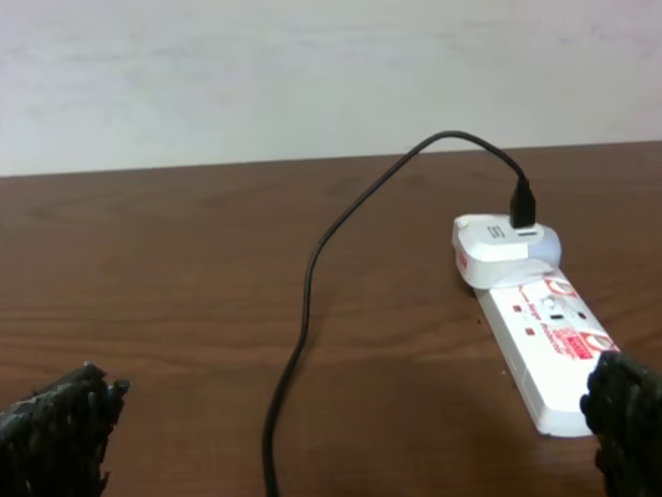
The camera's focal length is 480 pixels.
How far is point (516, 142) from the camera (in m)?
0.614
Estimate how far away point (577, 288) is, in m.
0.374
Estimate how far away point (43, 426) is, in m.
0.075
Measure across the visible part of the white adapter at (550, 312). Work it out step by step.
Actual span ≈ 6.5 cm
Opposite edges: (496, 339), (580, 298)
Apparent span = √((580 - 496)² + (339 - 298)²) = 93 px
